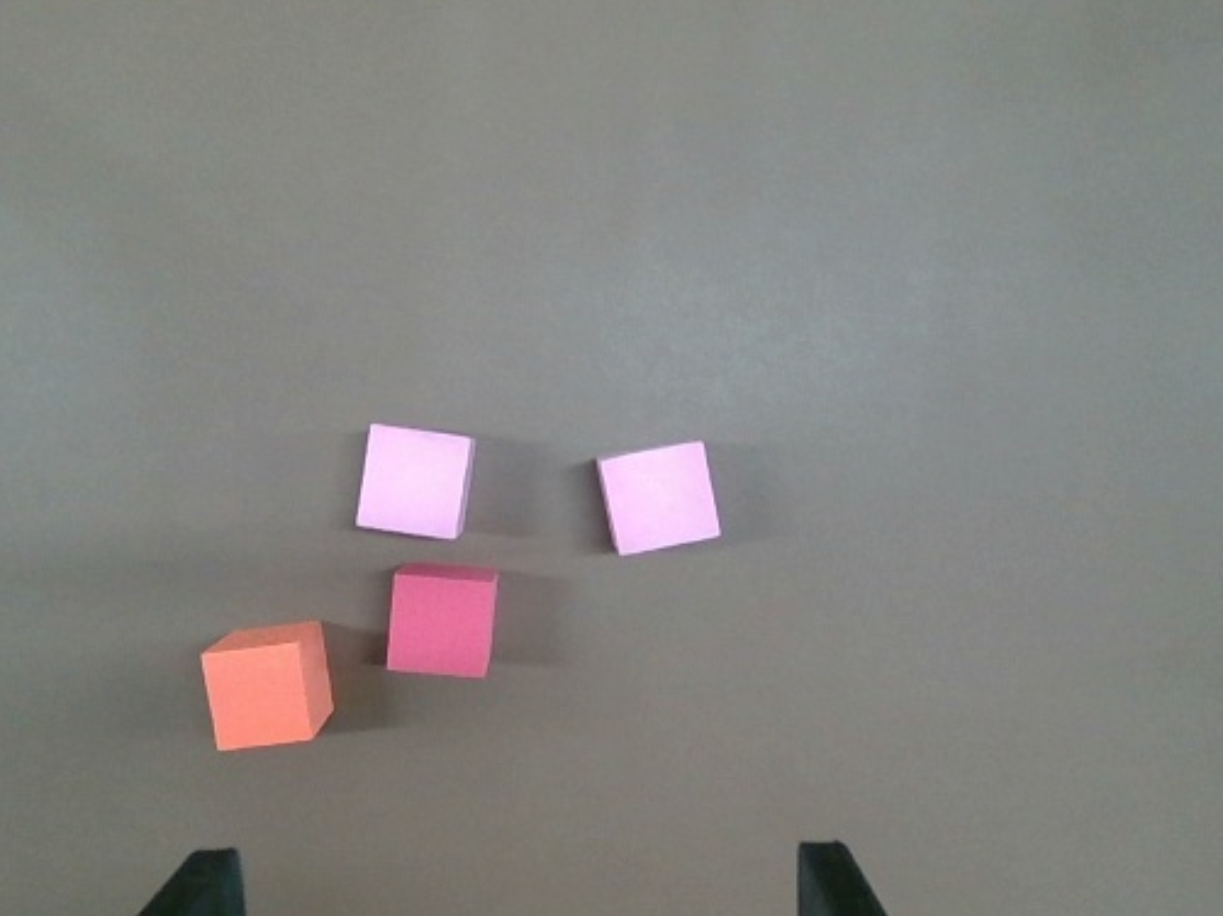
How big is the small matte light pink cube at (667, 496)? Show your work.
Actual size ≈ 6.4 cm
Edge pixels: (608, 508), (713, 488)
Size in pixels = √((713 − 608)² + (508 − 488)²) = 107 px
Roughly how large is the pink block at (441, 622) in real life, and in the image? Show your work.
Actual size ≈ 6.6 cm
Edge pixels: (437, 674), (447, 565)
Size in pixels = √((447 − 437)² + (674 − 565)²) = 109 px
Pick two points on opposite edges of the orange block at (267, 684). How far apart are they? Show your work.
Actual size ≈ 7.0 cm
Edge pixels: (260, 630), (276, 743)
Size in pixels = √((276 − 260)² + (743 − 630)²) = 114 px
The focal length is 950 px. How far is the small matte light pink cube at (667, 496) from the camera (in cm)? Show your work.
Depth = focal length × actual size ÷ size in pixels = 950 × 6.4 ÷ 107 = 56.8 cm
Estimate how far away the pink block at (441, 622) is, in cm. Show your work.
Depth = focal length × actual size ÷ size in pixels = 950 × 6.6 ÷ 109 = 57.5 cm
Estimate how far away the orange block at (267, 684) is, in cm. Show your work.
Depth = focal length × actual size ÷ size in pixels = 950 × 7.0 ÷ 114 = 58.3 cm
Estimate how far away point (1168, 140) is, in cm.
60.7
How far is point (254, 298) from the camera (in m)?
0.608
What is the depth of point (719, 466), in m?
0.624
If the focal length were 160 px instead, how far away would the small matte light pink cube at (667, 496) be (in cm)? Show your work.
Depth = focal length × actual size ÷ size in pixels = 160 × 6.4 ÷ 107 = 9.6 cm
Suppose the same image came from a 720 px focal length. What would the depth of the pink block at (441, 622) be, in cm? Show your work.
Depth = focal length × actual size ÷ size in pixels = 720 × 6.6 ÷ 109 = 43.6 cm
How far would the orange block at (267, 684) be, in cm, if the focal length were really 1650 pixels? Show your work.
Depth = focal length × actual size ÷ size in pixels = 1650 × 7.0 ÷ 114 = 101.3 cm
